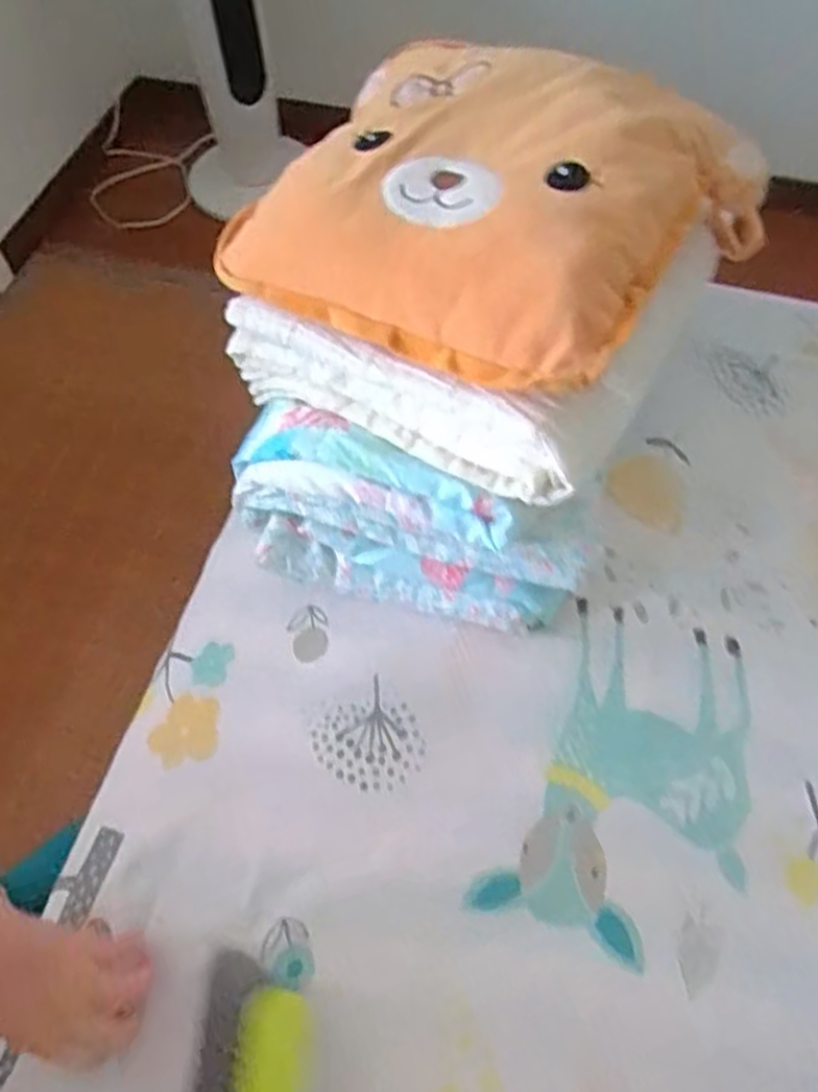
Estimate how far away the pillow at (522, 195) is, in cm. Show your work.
Endpoints: (216, 240), (763, 236)
Actual size: about 43.4 cm
Apparent size = sqrt((763 - 216)^2 + (240 - 236)^2) = 547 px
Focal length: about 770 px
Depth = focal length * actual size / apparent size = 770 * 43.4 / 547 = 61.1 cm
